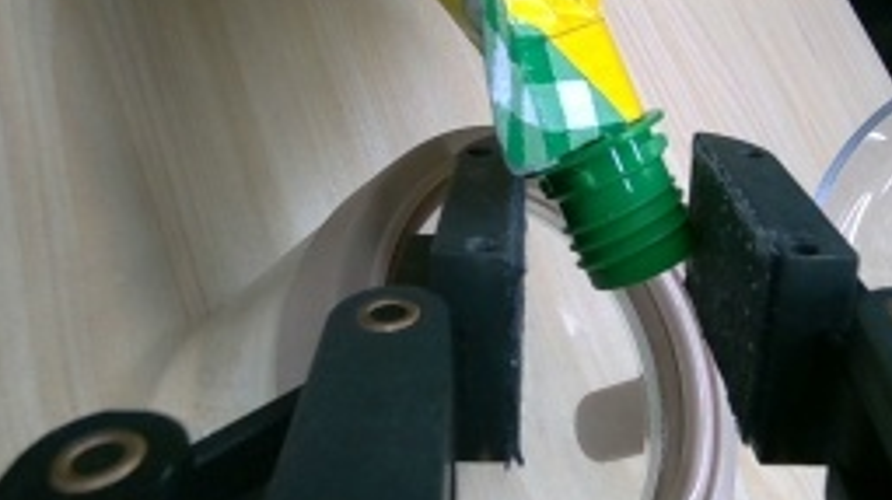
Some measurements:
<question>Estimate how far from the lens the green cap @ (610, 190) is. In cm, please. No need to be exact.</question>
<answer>9 cm</answer>
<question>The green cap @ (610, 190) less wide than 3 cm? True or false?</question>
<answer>true</answer>
